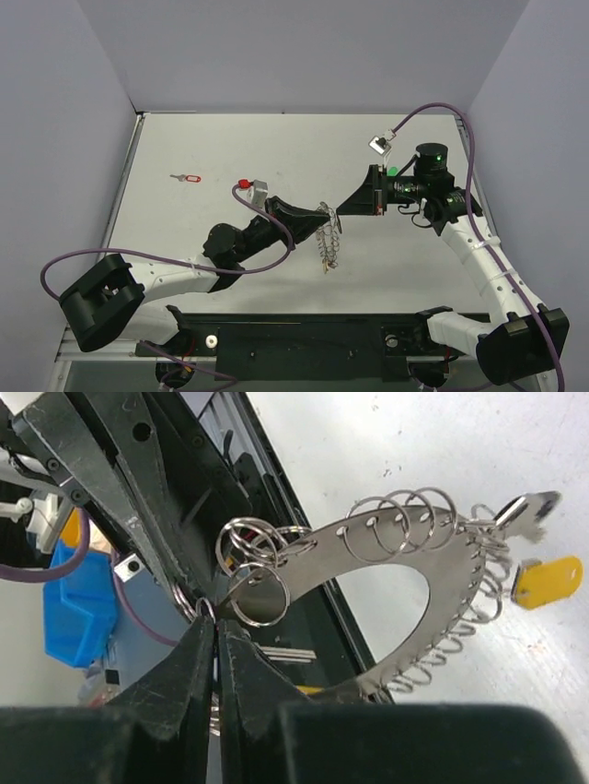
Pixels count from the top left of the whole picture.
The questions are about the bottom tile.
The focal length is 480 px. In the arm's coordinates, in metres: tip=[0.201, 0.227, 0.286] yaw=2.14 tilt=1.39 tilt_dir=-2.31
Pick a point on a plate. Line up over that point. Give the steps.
Plate: at (391, 590)
Going straight down, the gripper lands at: (582, 693)
Error right in the picture ≈ -0.133 m
Error up in the picture ≈ 0.110 m
Picture right, in the arm's axes = (cos(yaw), sin(yaw)) = (cos(2.14), sin(2.14)) = (-0.539, 0.842)
Picture up, in the arm's axes = (-sin(yaw), cos(yaw)) = (-0.842, -0.539)
Move = error right × picture right + error up × picture up = -0.133 × (-0.539, 0.842) + 0.110 × (-0.842, -0.539) = (-0.021, -0.171) m
Goal = tip + move = (0.201, 0.227) + (-0.021, -0.171) = (0.180, 0.056) m
Distance to move = √((-0.021)² + (-0.171)²) = 0.172 m
Lined up before the move (within 0.02 m)? 0.172 ≥ 0.02, so no
